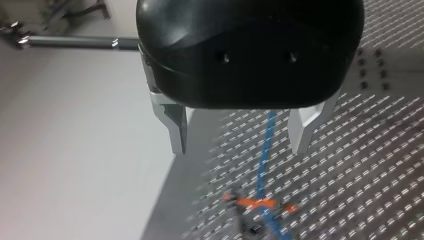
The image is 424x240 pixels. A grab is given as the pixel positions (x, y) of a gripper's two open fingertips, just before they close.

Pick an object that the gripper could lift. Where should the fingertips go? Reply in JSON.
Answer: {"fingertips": [[240, 217], [246, 190]]}

